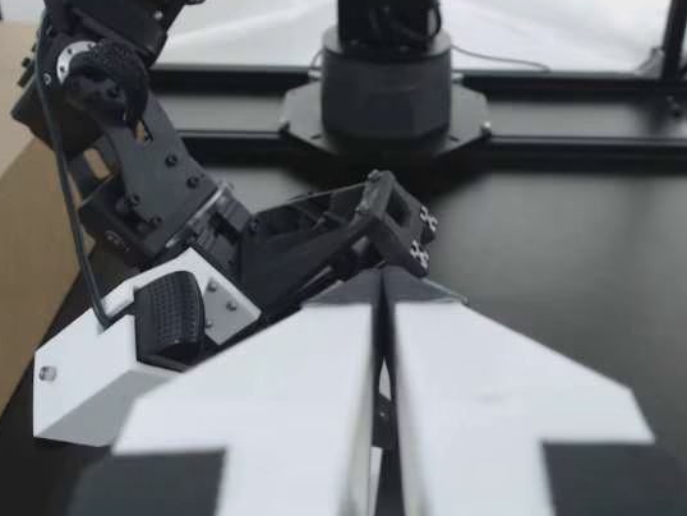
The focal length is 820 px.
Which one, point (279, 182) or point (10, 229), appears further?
point (279, 182)

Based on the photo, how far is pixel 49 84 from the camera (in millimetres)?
319

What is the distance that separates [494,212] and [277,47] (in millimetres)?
435

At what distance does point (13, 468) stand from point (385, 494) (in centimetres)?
20.8

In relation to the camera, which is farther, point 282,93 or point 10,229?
point 282,93

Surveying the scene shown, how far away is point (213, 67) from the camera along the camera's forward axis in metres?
0.899

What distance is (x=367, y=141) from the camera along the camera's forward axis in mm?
732

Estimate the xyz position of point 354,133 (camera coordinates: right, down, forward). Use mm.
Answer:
(10, -113, 738)

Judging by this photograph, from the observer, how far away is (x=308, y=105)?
791 millimetres

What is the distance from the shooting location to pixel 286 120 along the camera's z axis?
0.763 metres

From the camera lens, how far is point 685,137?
2.544 ft

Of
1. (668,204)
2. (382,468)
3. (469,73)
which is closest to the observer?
(382,468)

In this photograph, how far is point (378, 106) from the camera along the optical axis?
71.7 centimetres

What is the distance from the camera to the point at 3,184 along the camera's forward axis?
0.482m

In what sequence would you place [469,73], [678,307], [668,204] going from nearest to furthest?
1. [678,307]
2. [668,204]
3. [469,73]

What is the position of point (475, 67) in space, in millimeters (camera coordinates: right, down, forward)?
(151, -219, 923)

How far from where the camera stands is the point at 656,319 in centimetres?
55.2

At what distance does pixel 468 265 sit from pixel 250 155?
25.5 centimetres

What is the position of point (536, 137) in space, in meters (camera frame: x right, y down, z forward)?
(0.180, -0.113, 0.749)

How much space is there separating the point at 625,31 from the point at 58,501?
31.17 inches

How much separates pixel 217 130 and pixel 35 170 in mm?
267

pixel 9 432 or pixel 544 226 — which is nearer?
pixel 9 432

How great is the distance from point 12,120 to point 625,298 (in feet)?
1.415
